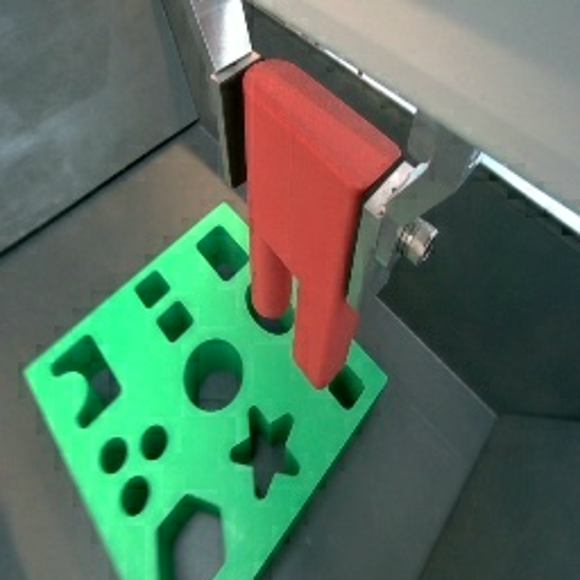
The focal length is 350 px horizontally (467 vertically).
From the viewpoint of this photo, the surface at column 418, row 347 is 38.7 centimetres away.
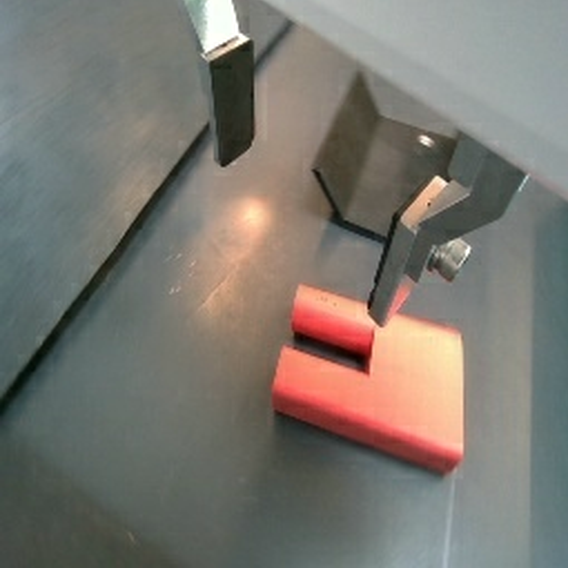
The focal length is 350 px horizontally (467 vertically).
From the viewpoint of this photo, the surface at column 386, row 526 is 18.0 centimetres away.
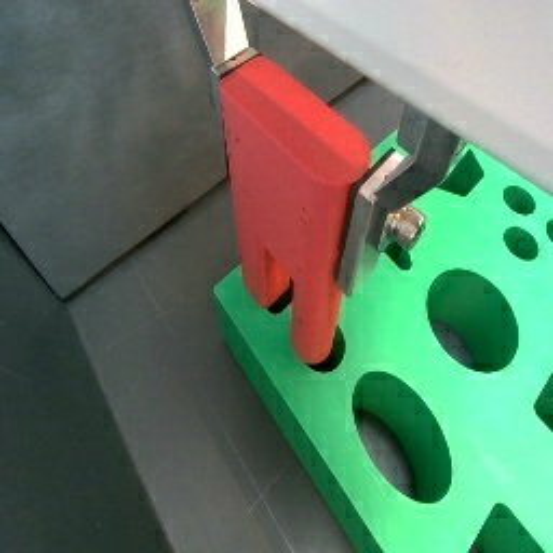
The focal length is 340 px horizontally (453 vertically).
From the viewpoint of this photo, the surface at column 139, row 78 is 26.8 centimetres away.
